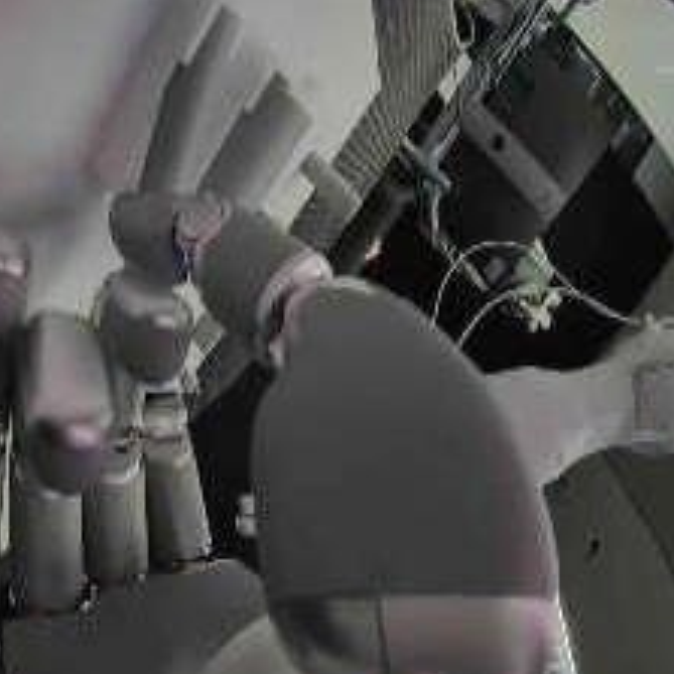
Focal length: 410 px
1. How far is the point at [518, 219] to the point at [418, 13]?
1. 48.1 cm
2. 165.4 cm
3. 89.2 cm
3.
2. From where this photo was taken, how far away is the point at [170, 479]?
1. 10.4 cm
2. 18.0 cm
1.
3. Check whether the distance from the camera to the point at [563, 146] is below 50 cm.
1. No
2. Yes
1.
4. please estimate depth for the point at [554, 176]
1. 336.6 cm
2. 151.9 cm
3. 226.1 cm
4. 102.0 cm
4.
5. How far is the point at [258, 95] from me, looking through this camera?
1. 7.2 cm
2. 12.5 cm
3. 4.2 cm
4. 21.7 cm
2.
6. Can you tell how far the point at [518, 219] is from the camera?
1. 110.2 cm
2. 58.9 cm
1.
